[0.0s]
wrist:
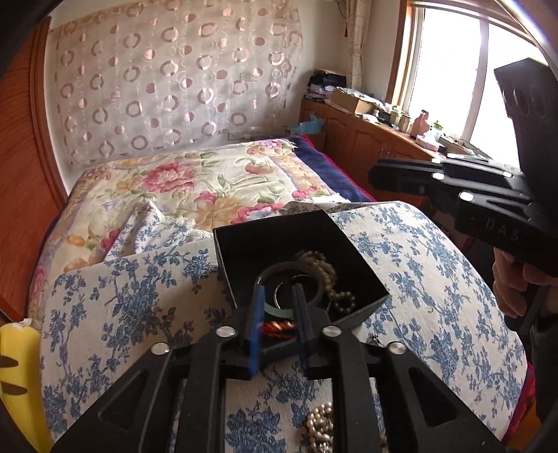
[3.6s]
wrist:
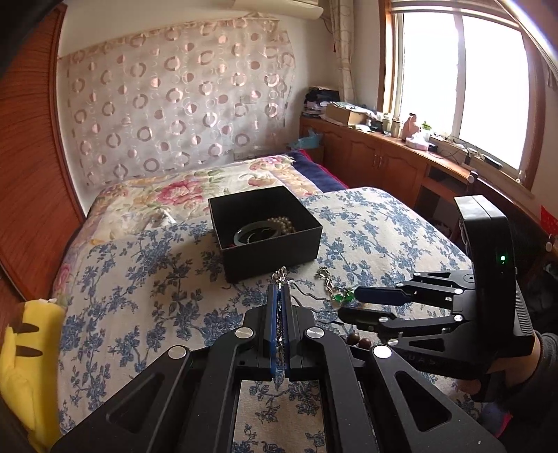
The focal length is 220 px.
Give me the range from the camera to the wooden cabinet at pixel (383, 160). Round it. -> about 134 cm
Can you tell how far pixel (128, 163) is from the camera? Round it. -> about 159 cm
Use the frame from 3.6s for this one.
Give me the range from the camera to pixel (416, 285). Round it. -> about 17 cm
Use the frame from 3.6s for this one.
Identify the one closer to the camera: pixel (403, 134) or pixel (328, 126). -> pixel (403, 134)
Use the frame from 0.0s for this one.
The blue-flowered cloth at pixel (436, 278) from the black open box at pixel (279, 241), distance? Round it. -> about 24 cm
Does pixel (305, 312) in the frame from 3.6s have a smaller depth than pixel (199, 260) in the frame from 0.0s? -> yes
